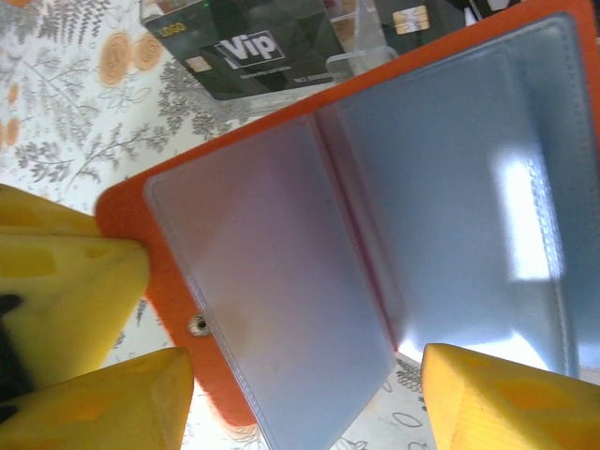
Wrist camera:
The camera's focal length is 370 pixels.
pixel (111, 143) range from camera = 10.5 inches
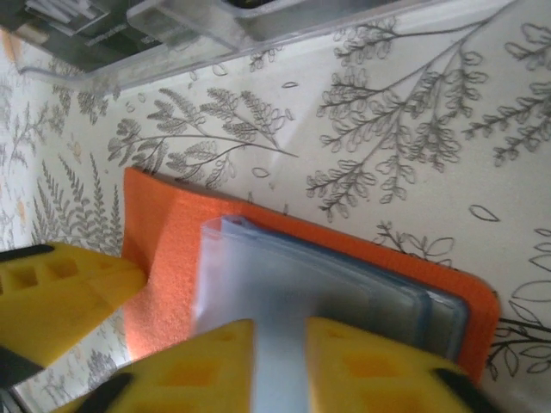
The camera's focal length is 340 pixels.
pixel (100, 358) range from camera = 8.2 inches
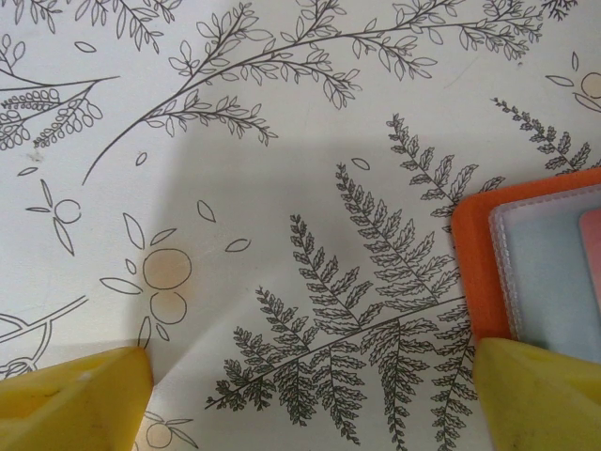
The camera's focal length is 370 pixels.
pixel (269, 65) range from camera = 3.9 inches
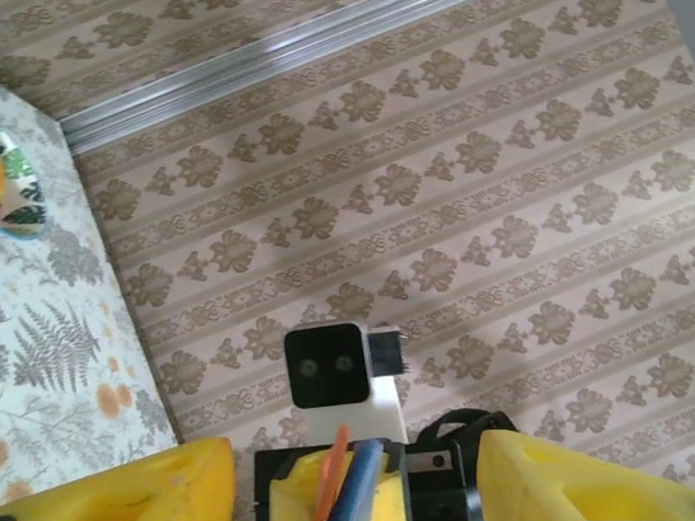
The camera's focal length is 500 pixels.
pixel (657, 276) range from camera = 29.4 inches
